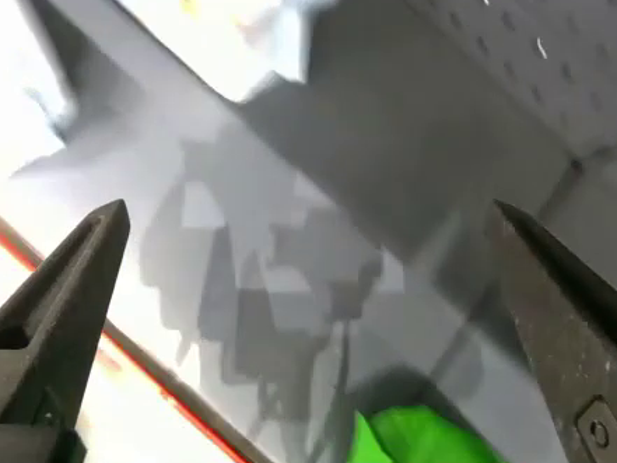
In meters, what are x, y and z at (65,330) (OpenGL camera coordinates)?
(-0.047, -0.019, -0.085)

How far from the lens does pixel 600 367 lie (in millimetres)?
83

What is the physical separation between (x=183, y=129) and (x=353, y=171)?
0.11 meters

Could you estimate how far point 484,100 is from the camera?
0.33m

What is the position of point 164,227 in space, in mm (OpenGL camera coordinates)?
(-79, 2, -246)

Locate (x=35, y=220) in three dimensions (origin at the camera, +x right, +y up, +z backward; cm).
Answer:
(-14.2, 0.6, -22.8)

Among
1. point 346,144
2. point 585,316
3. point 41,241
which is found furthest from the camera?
point 346,144

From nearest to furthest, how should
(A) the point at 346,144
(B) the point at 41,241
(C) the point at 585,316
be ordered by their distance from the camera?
(C) the point at 585,316 < (B) the point at 41,241 < (A) the point at 346,144

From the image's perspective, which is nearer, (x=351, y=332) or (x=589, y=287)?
(x=589, y=287)

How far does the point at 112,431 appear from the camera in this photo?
227 mm

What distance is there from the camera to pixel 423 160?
12.10 inches

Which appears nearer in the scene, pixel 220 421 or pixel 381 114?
pixel 220 421

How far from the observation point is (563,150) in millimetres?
340

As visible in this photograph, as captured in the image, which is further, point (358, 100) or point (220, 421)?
point (358, 100)

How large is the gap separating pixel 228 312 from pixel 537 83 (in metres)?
0.25

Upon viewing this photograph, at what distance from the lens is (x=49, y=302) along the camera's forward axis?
88mm

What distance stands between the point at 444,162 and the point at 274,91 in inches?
4.74

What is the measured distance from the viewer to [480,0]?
0.995 feet

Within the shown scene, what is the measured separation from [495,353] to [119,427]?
0.22m

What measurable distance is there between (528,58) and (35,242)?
12.56 inches

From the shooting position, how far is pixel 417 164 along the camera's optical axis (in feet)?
1.00

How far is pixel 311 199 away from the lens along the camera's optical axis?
0.28 meters

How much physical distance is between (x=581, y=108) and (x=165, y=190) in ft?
0.89
